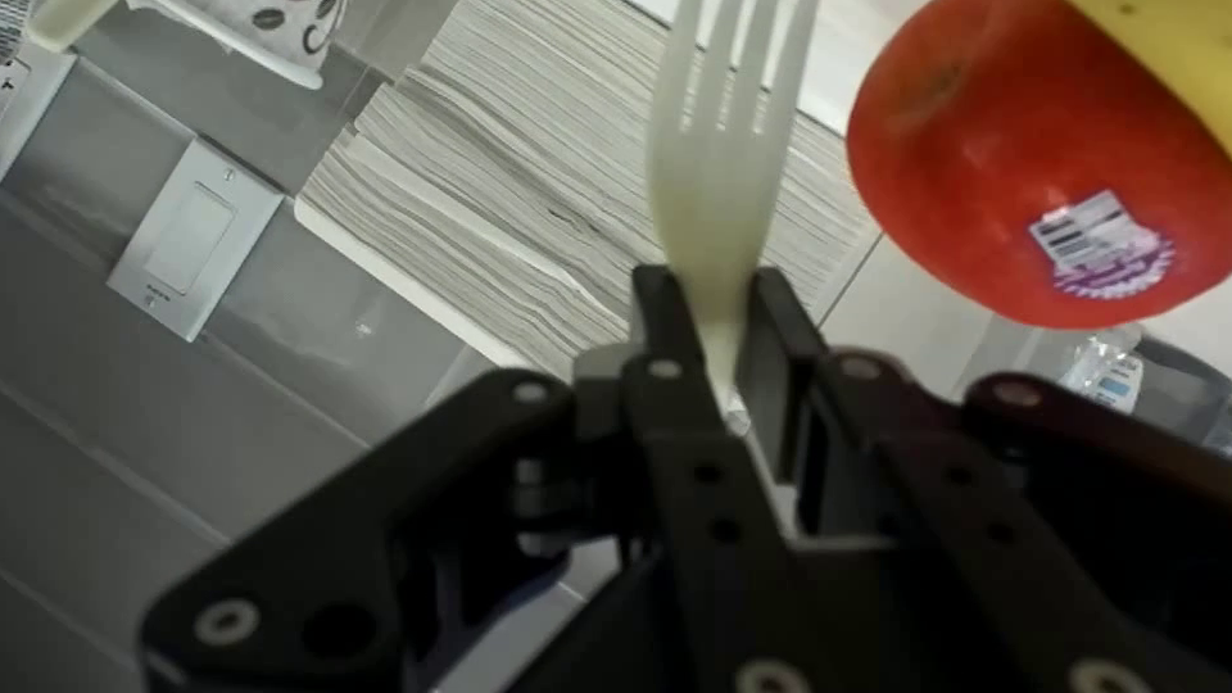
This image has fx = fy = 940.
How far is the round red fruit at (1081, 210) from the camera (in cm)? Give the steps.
True size: about 7.5 cm
Opposite edges: (888, 43), (1187, 301)
Apparent size = sqrt((1187 - 888)^2 + (301 - 43)^2) = 395 px
Depth = focal length * true size / apparent size = 940 * 7.5 / 395 = 17.8 cm
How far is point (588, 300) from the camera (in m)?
0.467
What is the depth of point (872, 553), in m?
0.094
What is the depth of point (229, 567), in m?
0.089
